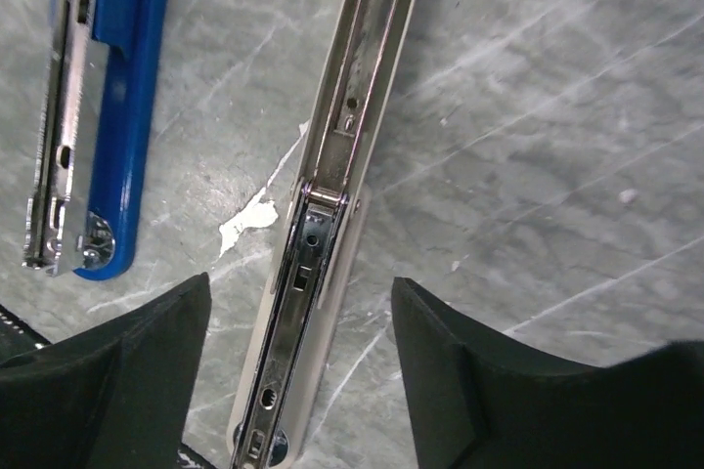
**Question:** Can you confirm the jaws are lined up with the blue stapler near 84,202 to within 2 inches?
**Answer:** no

